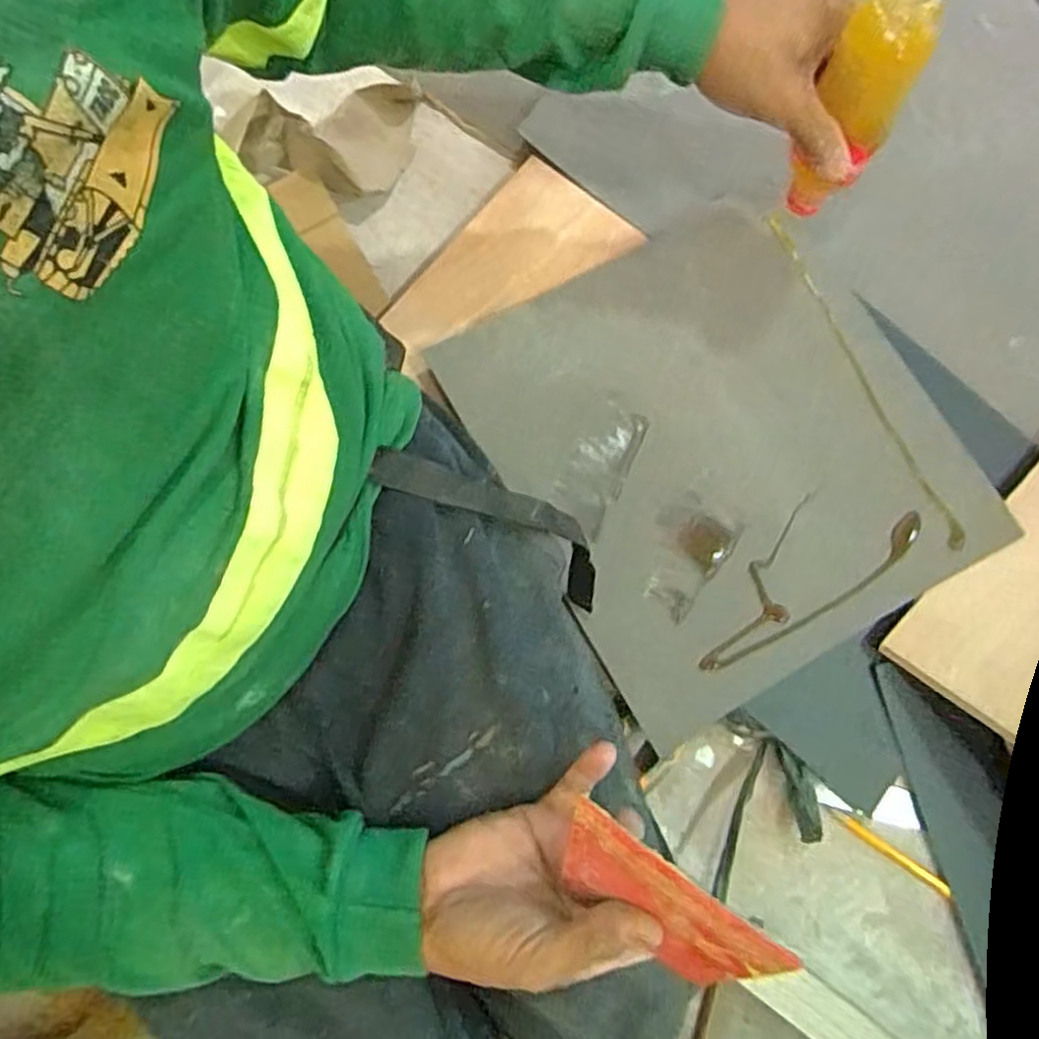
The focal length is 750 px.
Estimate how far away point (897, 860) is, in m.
0.59
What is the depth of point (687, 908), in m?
0.36
